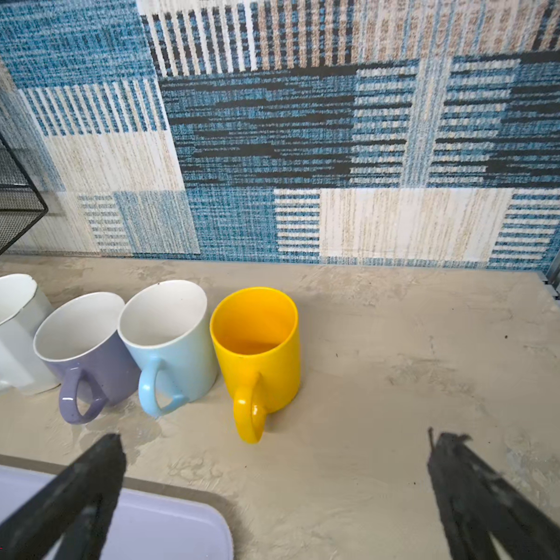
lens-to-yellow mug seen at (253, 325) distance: 34 cm.
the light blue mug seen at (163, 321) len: 12 cm.
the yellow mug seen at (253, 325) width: 7 cm.
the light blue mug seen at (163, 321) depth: 34 cm.
